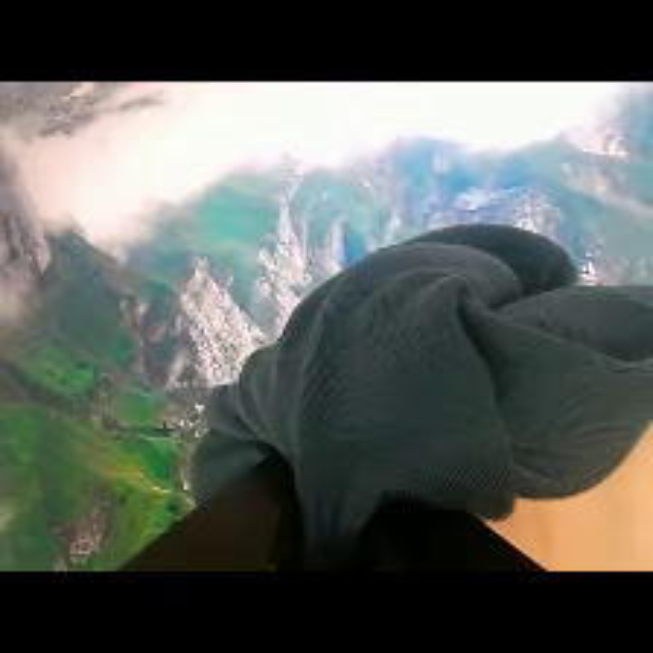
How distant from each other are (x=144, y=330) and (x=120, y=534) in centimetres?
16.7

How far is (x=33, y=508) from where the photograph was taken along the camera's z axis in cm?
56.0

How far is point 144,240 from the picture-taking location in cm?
55.9

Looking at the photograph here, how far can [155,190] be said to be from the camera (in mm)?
561

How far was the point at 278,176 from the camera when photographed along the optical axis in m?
0.534

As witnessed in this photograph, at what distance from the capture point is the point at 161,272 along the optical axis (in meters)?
0.552

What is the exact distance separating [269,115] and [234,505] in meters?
0.477

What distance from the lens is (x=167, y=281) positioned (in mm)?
550

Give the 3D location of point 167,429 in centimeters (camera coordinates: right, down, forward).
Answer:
(-9.3, 5.4, 53.6)

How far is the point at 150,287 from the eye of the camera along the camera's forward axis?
21.79 inches

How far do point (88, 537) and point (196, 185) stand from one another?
11.93 inches

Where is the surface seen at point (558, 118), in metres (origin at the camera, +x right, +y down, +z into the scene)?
(0.197, -0.176, 0.482)

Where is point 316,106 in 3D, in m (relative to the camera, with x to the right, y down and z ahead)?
(0.026, -0.204, 0.531)

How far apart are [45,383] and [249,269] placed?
20.2cm

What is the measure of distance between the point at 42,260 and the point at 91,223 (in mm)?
56

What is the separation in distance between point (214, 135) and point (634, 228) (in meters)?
0.326

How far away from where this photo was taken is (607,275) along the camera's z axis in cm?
46.3

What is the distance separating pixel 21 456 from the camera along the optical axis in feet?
1.861
